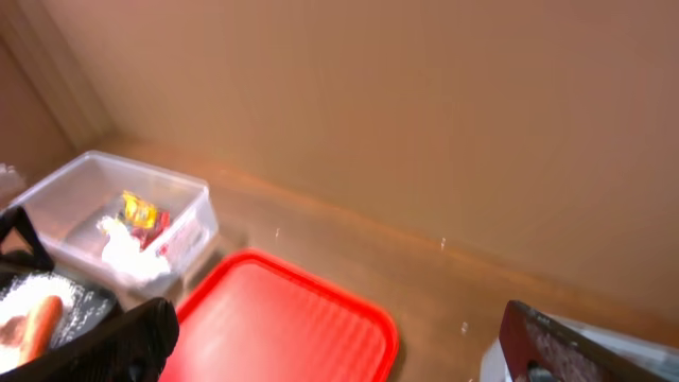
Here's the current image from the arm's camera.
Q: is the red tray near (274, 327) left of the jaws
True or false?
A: true
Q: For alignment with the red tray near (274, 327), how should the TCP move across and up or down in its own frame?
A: left 8.8 cm, down 30.2 cm
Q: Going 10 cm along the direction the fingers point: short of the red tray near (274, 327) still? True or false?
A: true
